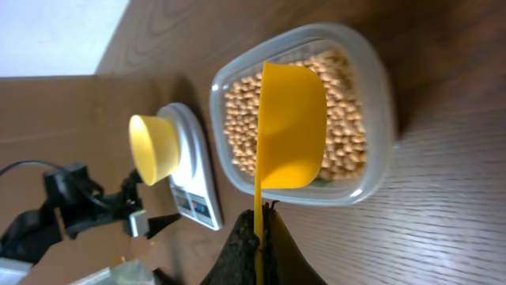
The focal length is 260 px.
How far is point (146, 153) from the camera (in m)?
0.47
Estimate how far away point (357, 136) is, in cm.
16.6
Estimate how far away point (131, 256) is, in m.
1.16
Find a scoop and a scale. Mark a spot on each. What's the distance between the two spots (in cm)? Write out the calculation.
Scoop: pixel (292, 114), depth ≈ 11.1 cm
Scale: pixel (190, 178), depth ≈ 43.3 cm
Difference in the image plane ≈ 14.0 cm
Depth difference = 43.3 − 11.1 = 32.2 cm
Total distance = √(difference in the image plane² + depth difference²) = √(14.0² + 32.2²) = 35.1 cm
